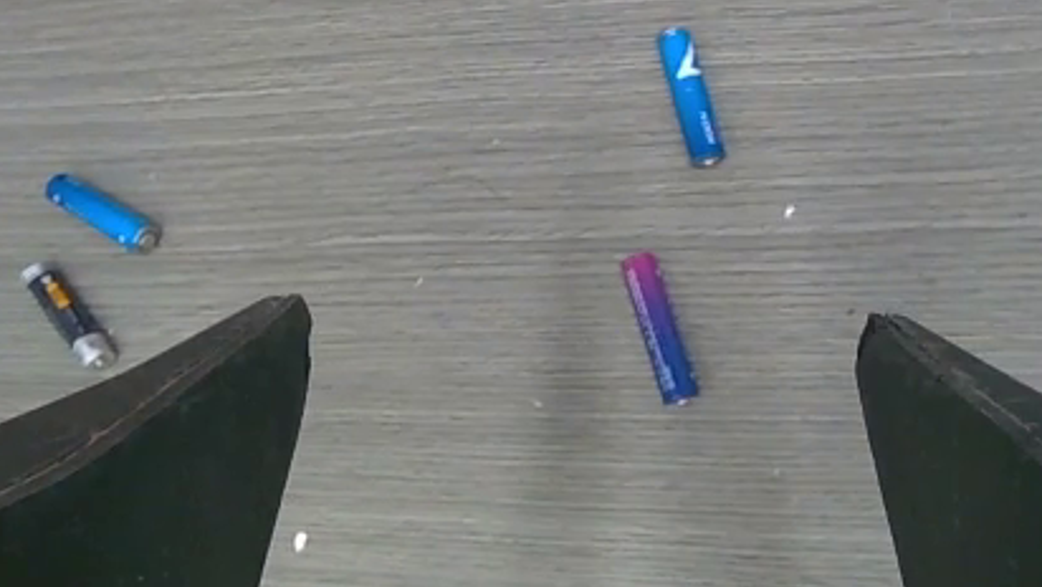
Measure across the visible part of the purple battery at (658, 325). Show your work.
True span ≈ 4.4 cm
Endpoints: (635, 254), (683, 403)
Span in the image = √((683 - 635)² + (403 - 254)²) = 157 px
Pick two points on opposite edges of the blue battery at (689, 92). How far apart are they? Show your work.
True span ≈ 4.4 cm
Endpoints: (670, 28), (711, 166)
Span in the image = √((711 - 670)² + (166 - 28)²) = 144 px
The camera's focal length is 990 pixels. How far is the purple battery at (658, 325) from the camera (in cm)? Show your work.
Distance = focal length × true span / span in the image = 990 × 4.4 / 157 = 27.7 cm
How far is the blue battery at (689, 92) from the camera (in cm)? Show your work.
Distance = focal length × true span / span in the image = 990 × 4.4 / 144 = 30.2 cm
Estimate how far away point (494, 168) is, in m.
0.30
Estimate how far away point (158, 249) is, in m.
0.32
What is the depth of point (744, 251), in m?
0.28
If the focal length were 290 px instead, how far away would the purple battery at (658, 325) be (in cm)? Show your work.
Distance = focal length × true span / span in the image = 290 × 4.4 / 157 = 8.1 cm
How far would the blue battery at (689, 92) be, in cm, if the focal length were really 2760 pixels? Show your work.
Distance = focal length × true span / span in the image = 2760 × 4.4 / 144 = 84.3 cm
